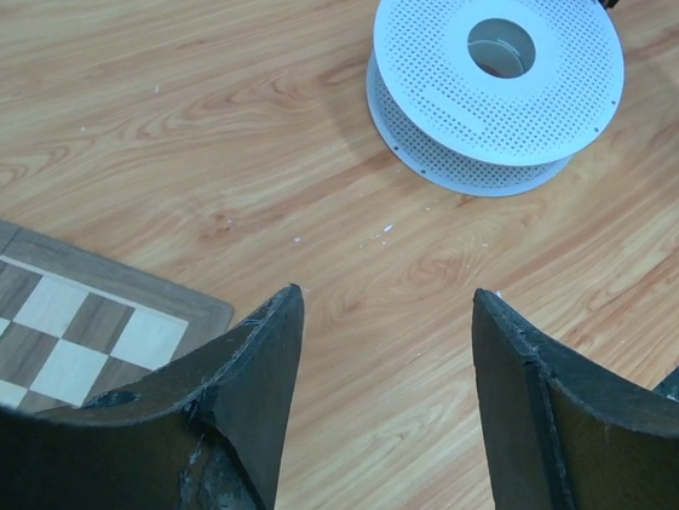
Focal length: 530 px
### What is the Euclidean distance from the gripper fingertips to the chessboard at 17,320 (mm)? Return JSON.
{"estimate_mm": 266}

